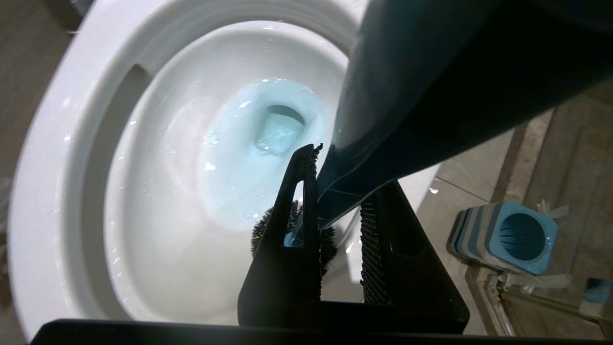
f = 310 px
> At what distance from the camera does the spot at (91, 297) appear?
Estimated at 0.272 m.
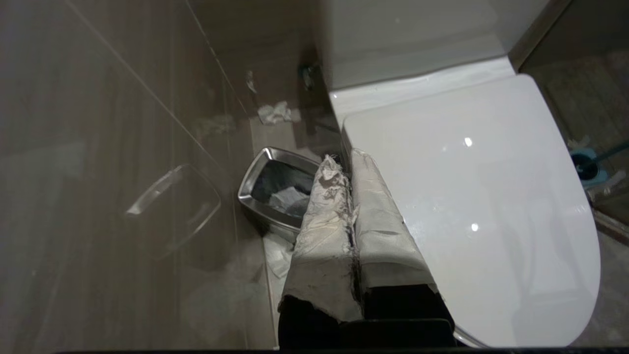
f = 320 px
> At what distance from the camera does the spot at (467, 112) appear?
Estimated at 0.632 m.
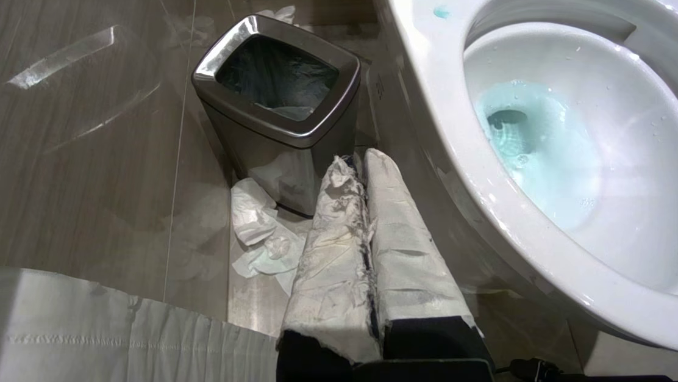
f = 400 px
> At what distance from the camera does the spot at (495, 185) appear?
Estimated at 0.370 m.
